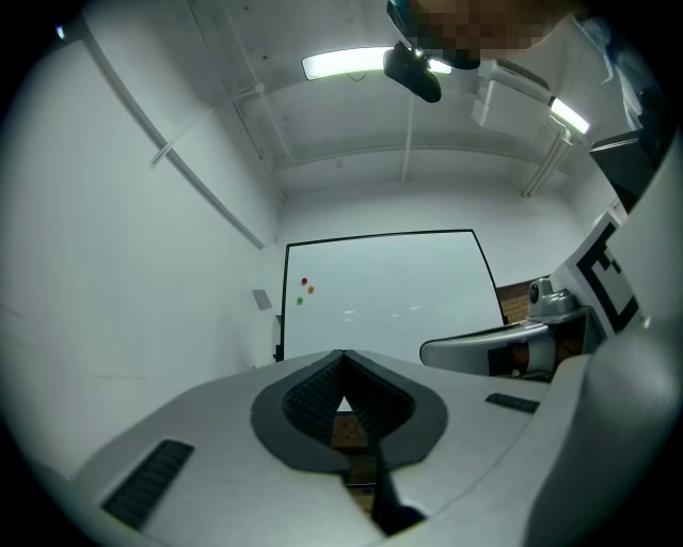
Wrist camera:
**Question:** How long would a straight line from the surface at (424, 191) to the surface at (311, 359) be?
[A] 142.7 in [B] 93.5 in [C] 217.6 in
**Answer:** B

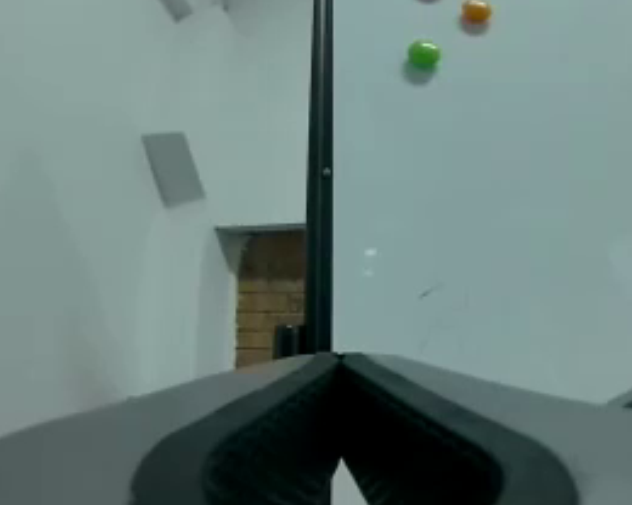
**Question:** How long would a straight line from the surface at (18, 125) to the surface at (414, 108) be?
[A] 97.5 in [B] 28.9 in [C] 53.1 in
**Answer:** B

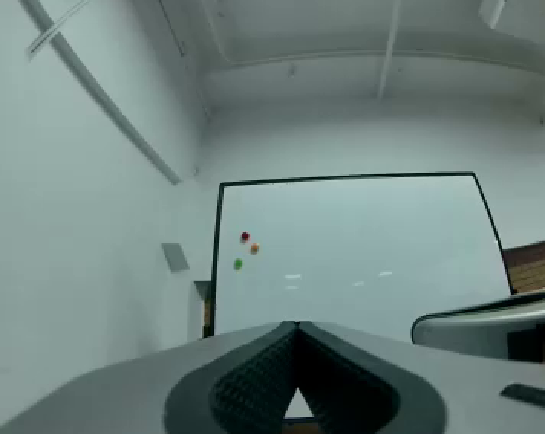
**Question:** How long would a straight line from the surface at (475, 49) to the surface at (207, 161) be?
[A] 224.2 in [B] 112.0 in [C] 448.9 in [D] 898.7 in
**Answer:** B

